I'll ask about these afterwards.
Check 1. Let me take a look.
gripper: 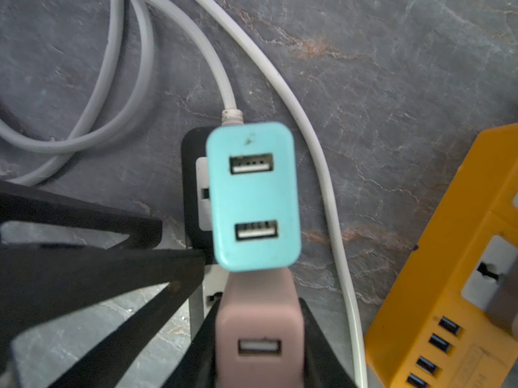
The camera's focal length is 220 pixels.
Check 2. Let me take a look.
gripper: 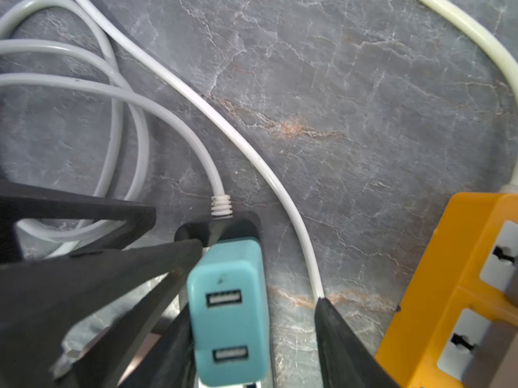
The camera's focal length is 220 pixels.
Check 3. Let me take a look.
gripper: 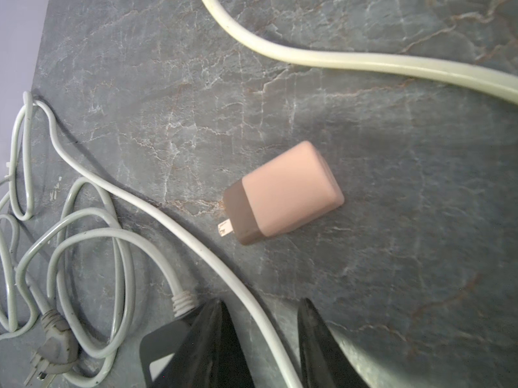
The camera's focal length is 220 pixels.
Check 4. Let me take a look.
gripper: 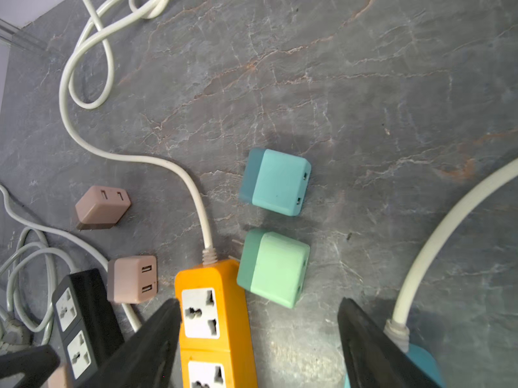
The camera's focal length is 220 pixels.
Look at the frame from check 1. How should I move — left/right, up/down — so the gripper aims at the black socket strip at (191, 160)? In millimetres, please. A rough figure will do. 31 left and 50 up
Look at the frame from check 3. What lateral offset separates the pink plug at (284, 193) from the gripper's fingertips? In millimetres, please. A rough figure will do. 12 right
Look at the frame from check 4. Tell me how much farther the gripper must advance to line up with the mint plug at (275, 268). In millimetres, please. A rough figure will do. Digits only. 50
